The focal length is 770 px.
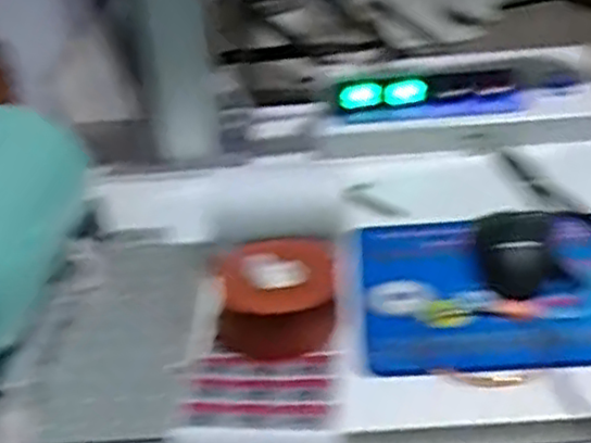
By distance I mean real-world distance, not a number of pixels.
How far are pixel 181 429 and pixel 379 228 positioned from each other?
0.932ft

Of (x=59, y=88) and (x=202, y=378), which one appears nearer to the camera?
(x=202, y=378)

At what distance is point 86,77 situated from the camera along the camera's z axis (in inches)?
60.61

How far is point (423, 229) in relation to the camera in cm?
71.8

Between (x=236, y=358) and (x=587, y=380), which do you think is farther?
(x=236, y=358)

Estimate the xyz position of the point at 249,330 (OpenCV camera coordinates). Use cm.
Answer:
(-3.7, 8.8, 62.4)

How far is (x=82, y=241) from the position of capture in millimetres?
680

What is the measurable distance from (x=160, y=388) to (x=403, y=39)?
245.9 centimetres

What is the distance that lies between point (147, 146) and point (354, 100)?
0.24m

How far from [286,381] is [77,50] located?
3.740 ft

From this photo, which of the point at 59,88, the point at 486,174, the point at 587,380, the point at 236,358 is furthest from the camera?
the point at 59,88

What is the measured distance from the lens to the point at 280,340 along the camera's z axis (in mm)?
613

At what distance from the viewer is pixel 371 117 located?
2.922 feet

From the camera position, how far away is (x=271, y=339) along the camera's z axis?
61.6cm

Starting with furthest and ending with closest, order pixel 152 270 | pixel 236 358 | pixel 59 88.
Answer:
1. pixel 59 88
2. pixel 152 270
3. pixel 236 358

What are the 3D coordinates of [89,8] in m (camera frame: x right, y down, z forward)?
(-0.455, -0.472, 1.718)

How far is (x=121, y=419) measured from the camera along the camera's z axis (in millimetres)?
550

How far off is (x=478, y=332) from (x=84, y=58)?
1.17 m

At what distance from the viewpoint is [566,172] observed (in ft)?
2.52

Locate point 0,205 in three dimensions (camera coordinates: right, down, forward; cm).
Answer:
(-22.3, -1.2, 58.7)

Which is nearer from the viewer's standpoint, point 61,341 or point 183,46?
point 61,341

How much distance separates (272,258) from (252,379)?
0.10 meters

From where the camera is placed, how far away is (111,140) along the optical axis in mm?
864
